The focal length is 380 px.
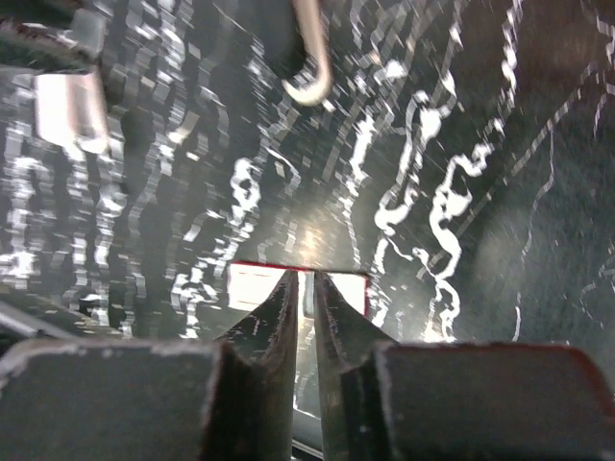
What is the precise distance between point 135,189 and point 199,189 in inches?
3.10

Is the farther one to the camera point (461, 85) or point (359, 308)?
point (461, 85)

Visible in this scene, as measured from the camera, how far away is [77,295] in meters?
0.416

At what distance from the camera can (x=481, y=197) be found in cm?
26.4

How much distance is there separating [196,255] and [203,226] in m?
0.029

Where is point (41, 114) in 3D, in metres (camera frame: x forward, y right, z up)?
(0.348, -0.252, 0.112)

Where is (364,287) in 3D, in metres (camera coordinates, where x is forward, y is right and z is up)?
(0.293, 0.041, -0.041)

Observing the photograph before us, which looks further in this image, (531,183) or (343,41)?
(343,41)

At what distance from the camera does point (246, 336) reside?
87mm

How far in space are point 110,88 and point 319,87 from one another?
0.757 ft

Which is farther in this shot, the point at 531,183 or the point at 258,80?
the point at 258,80

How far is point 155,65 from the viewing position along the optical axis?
359mm

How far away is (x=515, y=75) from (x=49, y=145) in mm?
463

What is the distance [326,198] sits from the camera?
30.5 cm

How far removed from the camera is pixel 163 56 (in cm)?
35.5

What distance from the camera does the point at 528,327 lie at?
25.8 cm

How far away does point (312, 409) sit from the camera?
320 millimetres

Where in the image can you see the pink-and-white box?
(252, 289)
